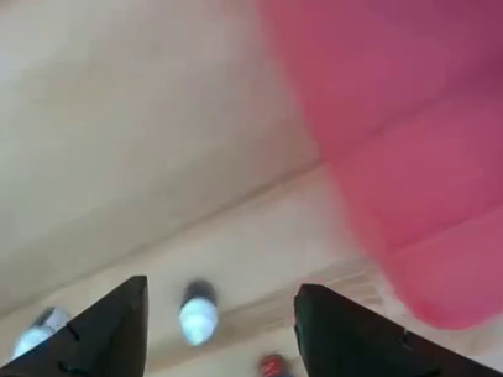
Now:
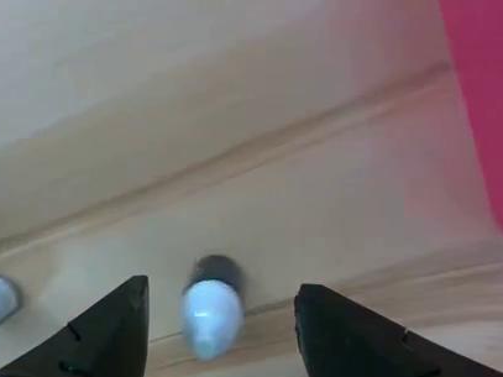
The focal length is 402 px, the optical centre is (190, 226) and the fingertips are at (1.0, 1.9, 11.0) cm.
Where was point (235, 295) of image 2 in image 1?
[213, 306]
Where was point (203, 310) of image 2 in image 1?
[193, 317]
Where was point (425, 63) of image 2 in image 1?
[307, 159]
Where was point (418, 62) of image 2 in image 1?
[302, 158]
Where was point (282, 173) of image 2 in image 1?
[234, 228]
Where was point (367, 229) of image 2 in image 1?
[286, 256]
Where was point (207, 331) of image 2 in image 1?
[196, 330]
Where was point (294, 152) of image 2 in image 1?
[240, 215]
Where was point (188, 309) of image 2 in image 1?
[183, 318]
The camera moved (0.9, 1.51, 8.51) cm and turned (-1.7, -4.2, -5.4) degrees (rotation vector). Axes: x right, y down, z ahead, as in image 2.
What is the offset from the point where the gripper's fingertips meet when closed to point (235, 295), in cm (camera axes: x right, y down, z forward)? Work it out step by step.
Same point in image 1: (213, 306)
Lens distortion: small
With the camera's turn undone = (213, 306) rotated by (1.7, 4.2, 5.4) degrees = (235, 297)
Parallax in y = 297 - 295 = 2 px, too small to triangulate
Depth: about 12.1 cm
Right of the camera = (x - centre x) * depth / focal length = (235 - 190) * 12.1 / 402 = 1.4 cm
Down from the camera = (y - centre y) * depth / focal length = (295 - 226) * 12.1 / 402 = 2.1 cm
From the fingertips = (right, down, depth) - fingertips = (1.4, 2.1, 12.1) - (1.0, 1.9, 11.0) = (0.4, 0.2, 1.1) cm
Between the fingers? maybe
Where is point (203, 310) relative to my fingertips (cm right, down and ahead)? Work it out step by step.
Same point in image 1: (193, 317)
Lens distortion: small, but the shift is too small to rely on once the turn is undone
Depth: about 11.2 cm
Right of the camera = (x - centre x) * depth / focal length = (203 - 190) * 11.2 / 402 = 0.4 cm
Down from the camera = (y - centre y) * depth / focal length = (310 - 226) * 11.2 / 402 = 2.3 cm
From the fingertips = (right, down, depth) - fingertips = (0.4, 2.3, 11.2) - (1.0, 1.9, 11.0) = (-0.6, 0.4, 0.2) cm
Between the fingers? yes
